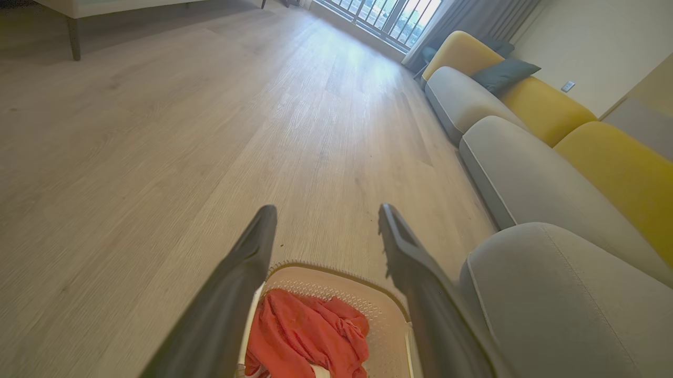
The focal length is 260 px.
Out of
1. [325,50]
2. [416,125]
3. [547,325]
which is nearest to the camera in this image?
[547,325]

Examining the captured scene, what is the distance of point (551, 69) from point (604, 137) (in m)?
1.515

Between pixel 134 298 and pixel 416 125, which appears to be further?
pixel 416 125

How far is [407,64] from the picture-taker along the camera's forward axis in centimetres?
376.8

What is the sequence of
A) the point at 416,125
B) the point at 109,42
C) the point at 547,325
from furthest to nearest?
the point at 416,125
the point at 109,42
the point at 547,325

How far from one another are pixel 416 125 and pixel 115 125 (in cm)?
175.5

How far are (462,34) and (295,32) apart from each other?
1.845 metres

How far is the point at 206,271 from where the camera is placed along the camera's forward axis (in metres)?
0.528

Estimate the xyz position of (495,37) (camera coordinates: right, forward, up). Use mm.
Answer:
(2310, 3580, 2054)

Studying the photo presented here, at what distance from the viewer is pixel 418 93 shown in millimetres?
2801

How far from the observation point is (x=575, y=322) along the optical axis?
46.1 centimetres

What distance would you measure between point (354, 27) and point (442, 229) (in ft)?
11.430

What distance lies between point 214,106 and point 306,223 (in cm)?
58.0

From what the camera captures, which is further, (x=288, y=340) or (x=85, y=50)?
(x=85, y=50)

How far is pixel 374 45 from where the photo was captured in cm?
369.4

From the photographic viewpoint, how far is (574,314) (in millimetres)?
470

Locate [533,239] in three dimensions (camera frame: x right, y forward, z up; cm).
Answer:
(49.1, 61.7, -14.5)

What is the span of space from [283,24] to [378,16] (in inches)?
83.78

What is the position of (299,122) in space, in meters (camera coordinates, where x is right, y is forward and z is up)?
(-0.155, 1.153, 0.263)

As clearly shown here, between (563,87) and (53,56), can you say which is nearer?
(53,56)

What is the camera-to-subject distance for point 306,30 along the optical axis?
251.9cm

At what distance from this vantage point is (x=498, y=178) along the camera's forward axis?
4.437 ft

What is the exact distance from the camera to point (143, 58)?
3.155ft
